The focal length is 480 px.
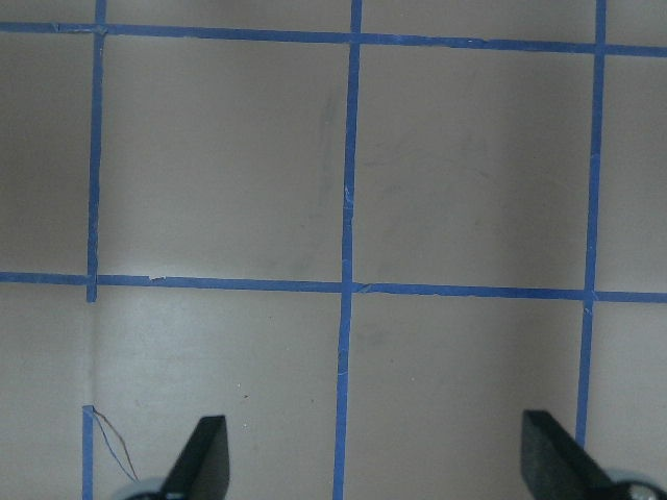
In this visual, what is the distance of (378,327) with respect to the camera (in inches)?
18.58

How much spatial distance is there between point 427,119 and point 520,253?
0.158 m

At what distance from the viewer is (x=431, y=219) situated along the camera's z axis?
18.46 inches

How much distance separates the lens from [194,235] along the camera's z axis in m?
0.466

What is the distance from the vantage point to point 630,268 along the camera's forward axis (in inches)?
18.65

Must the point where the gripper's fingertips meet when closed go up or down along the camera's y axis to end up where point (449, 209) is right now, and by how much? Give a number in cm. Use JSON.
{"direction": "up", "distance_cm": 9.7}

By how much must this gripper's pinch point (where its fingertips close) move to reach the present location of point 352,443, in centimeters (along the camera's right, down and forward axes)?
(0.5, 13.2, 31.6)

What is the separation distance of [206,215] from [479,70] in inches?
11.67

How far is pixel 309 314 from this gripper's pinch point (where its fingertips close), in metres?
0.313

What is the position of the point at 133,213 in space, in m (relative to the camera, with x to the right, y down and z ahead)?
(-0.193, -0.036, 0.464)

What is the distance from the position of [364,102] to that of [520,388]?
317 millimetres

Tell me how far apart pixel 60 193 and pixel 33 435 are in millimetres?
239

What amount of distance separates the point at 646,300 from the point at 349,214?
30.4cm

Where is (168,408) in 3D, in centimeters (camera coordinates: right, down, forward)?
(-16.3, 15.5, 47.2)

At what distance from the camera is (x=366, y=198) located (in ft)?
1.533

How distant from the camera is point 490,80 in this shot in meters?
0.465

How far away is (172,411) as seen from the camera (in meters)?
0.472

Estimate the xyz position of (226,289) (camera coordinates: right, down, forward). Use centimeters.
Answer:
(-10.5, 3.8, 46.8)

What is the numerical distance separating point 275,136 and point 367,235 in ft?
0.424

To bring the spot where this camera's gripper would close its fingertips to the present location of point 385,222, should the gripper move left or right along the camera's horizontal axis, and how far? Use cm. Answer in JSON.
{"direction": "right", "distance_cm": 3.6}

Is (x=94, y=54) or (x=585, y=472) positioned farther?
(x=94, y=54)

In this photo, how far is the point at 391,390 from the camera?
1.556ft

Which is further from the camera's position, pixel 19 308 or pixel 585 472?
pixel 19 308

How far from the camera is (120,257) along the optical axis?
1.527 ft
